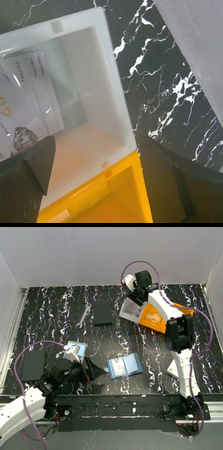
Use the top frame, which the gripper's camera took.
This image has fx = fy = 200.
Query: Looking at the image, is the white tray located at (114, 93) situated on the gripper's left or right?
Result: Right.
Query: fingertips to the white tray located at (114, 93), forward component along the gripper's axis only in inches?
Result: 1.2 inches.
